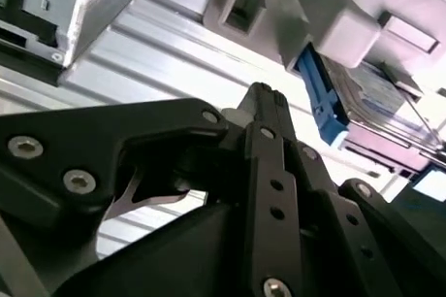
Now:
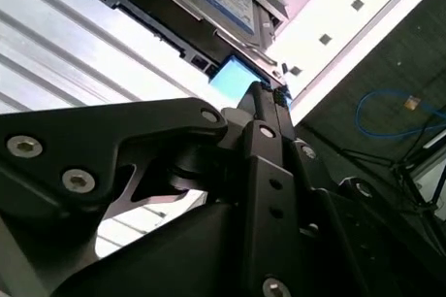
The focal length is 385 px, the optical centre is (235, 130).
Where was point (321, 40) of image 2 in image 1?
[440, 93]
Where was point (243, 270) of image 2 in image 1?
on the gripper
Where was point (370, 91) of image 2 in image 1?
hidden
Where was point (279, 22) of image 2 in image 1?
[418, 98]
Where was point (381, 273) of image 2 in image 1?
on the gripper
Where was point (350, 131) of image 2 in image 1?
hidden
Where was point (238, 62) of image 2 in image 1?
[439, 171]
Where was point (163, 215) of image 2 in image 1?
hidden
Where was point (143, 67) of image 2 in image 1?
hidden
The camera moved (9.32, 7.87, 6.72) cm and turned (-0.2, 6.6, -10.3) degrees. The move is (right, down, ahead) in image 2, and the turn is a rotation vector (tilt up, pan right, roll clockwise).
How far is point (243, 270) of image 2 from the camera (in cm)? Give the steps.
Same point in image 1: it moves with the camera, so can't triangulate
Estimated depth ~ 6.8 cm
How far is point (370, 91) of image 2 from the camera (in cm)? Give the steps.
Same point in image 1: hidden, so can't triangulate
Estimated depth ~ 129.4 cm
